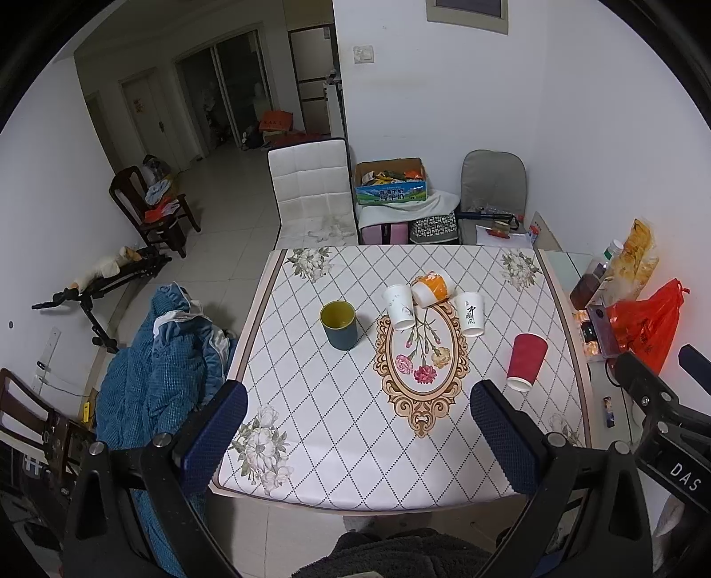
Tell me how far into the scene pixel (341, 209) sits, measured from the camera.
137.7 cm.
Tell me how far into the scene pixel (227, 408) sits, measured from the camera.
9.3 cm.
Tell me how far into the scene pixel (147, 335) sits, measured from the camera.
96.1 cm.
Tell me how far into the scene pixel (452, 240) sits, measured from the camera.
131.2 cm.
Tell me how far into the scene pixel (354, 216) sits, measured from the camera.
140.1 cm.
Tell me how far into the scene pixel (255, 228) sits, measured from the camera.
216.2 cm.
